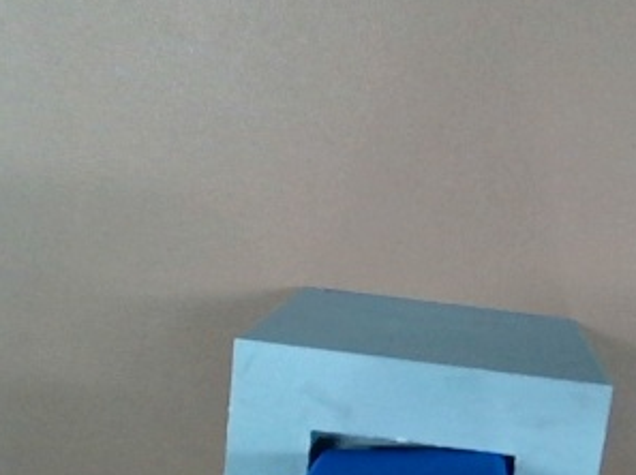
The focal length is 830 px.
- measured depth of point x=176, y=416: 28.7 cm
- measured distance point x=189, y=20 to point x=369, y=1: 5.7 cm
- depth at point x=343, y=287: 27.3 cm
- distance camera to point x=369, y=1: 26.1 cm
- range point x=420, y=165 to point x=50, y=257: 12.6 cm
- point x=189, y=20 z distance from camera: 27.2 cm
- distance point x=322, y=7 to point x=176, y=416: 14.3 cm
